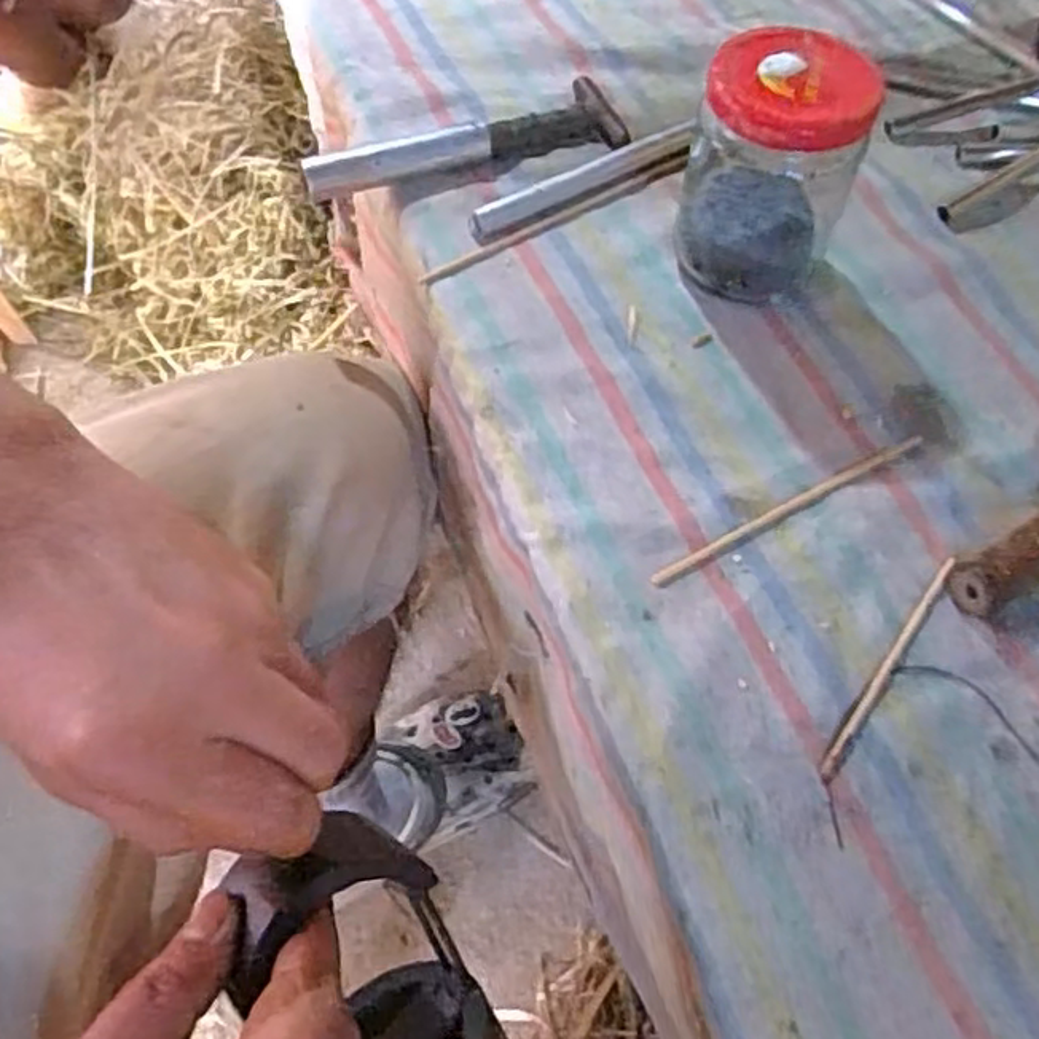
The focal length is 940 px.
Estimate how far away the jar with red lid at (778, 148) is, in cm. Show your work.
Edge pixels: (816, 29), (725, 299)
Actual size parallel to the image plane: about 11.8 cm
Size in the image = sqrt((816 - 725)^2 + (299 - 29)^2) = 285 px
Depth = focal length * actual size / size in the image = 940 * 11.8 / 285 = 38.9 cm
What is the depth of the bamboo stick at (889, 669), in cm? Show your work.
Edge pixels: (952, 557), (820, 780)
Actual size parallel to the image plane: about 9.0 cm
Size in the image = sqrt((952 - 820)^2 + (780 - 557)^2) = 259 px
Depth = focal length * actual size / size in the image = 940 * 9.0 / 259 = 32.7 cm
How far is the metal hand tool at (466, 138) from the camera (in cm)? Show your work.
Edge pixels: (300, 165), (614, 109)
Actual size parallel to the image plane: about 15.4 cm
Size in the image = sqrt((614 - 300)^2 + (165 - 109)^2) = 319 px
Depth = focal length * actual size / size in the image = 940 * 15.4 / 319 = 45.4 cm
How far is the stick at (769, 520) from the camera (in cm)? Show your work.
Edge pixels: (651, 584), (920, 436)
Actual size parallel to the image plane: about 11.8 cm
Size in the image = sqrt((920 - 651)^2 + (584 - 436)^2) = 307 px
Depth = focal length * actual size / size in the image = 940 * 11.8 / 307 = 36.1 cm
